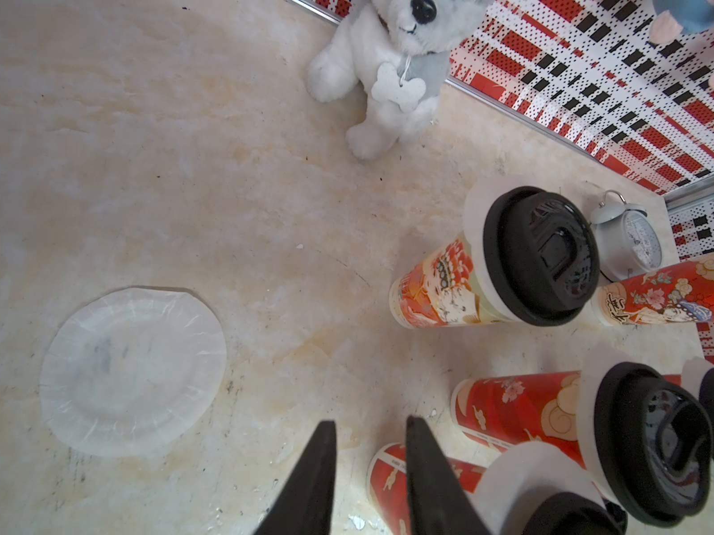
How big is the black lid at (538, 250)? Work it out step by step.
True size ≈ 8.7 cm
Edges: (514, 189), (567, 321)
Size in pixels = √((567 − 514)² + (321 − 189)²) = 142 px
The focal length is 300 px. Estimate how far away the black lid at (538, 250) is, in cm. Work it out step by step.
Distance = focal length × true size / size in pixels = 300 × 8.7 / 142 = 18.4 cm
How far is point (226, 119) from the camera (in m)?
0.324
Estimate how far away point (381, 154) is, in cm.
39.6
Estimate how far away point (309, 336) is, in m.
0.298
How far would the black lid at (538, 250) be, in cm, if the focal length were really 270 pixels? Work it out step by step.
Distance = focal length × true size / size in pixels = 270 × 8.7 / 142 = 16.5 cm
